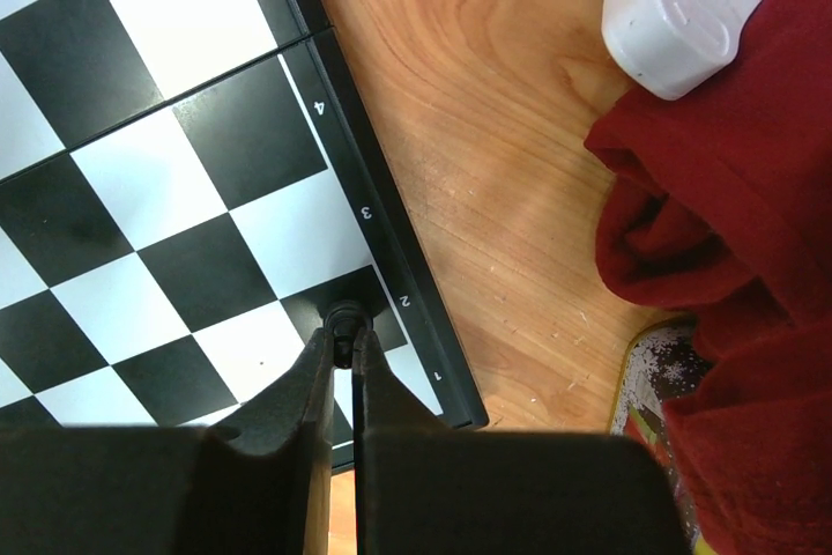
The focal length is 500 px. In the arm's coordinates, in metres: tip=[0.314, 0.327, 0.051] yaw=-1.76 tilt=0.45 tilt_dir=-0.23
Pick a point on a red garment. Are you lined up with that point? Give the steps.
Red garment: at (730, 230)
Going straight down, the gripper lands at: (348, 321)
Offset right in the image ≈ 0.083 m
Offset up in the image ≈ 0.044 m
Image right, in the arm's axes = (cos(yaw), sin(yaw)) = (cos(-1.76), sin(-1.76)) = (-0.188, -0.982)
Image up, in the arm's axes = (-sin(yaw), cos(yaw)) = (0.982, -0.188)
Move = offset right · image right + offset up · image up = 0.083 · (-0.188, -0.982) + 0.044 · (0.982, -0.188) = (0.028, -0.090) m
Target = tip + move = (0.314, 0.327) + (0.028, -0.090) = (0.342, 0.237) m
Distance to move = √(0.028² + (-0.090)²) = 0.094 m
Lined up (within 0.02 m)? 0.094 ≥ 0.02, so no
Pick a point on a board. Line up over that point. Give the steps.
Board: at (142, 202)
Going straight down, the gripper lands at: (348, 321)
Offset right in the image ≈ -0.059 m
Offset up in the image ≈ 0.040 m
Image right, in the arm's axes = (cos(yaw), sin(yaw)) = (cos(-1.76), sin(-1.76)) = (-0.188, -0.982)
Image up, in the arm's axes = (-sin(yaw), cos(yaw)) = (0.982, -0.188)
Move = offset right · image right + offset up · image up = -0.059 · (-0.188, -0.982) + 0.040 · (0.982, -0.188) = (0.050, 0.050) m
Target = tip + move = (0.314, 0.327) + (0.050, 0.050) = (0.364, 0.377) m
Distance to move = √(0.050² + 0.050²) = 0.071 m
Lined up before the move (within 0.02 m)? 0.071 ≥ 0.02, so no
